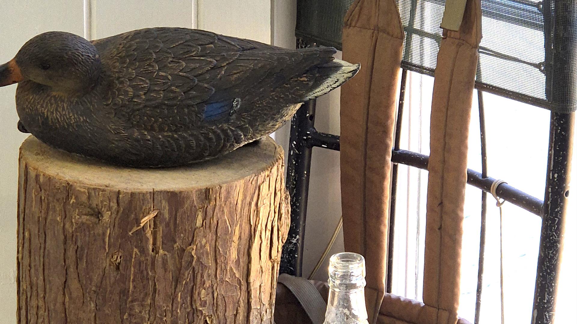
Guess how far the bottle neck at (346, 306) is from the lens. Depth: 81.1 centimetres.
Guess how far the black metal pipe at (471, 175) is from the lens. Depth: 116.1 centimetres.
Guess how far the surface at (556, 91) is from the lens. Depth: 100.2 centimetres.
Guess how far the surface at (300, 147) is from the lens. Depth: 128.4 centimetres.
Guess how far the surface at (228, 121) is from the lens. Depth: 94.4 centimetres.
Guess how far the surface at (53, 214) is from the lens. Depth: 91.7 centimetres.
